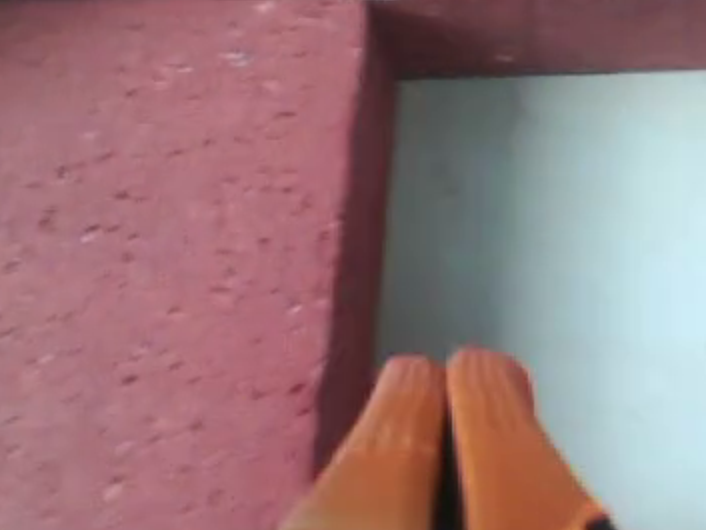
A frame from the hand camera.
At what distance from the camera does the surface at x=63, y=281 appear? 19.3 cm
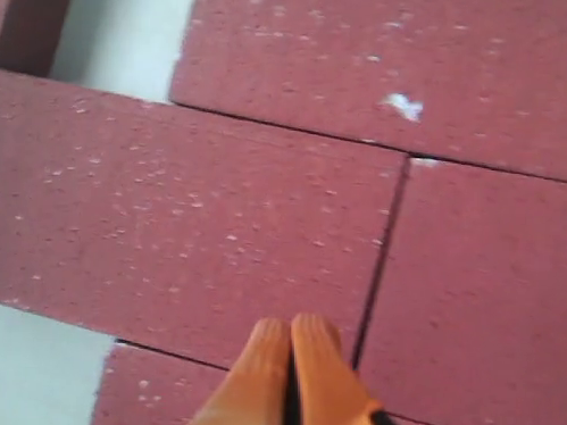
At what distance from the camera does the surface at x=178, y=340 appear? 27.9 cm
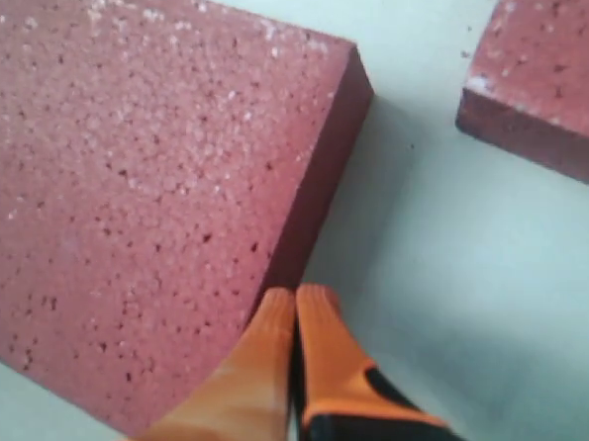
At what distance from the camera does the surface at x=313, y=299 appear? 10.7 cm
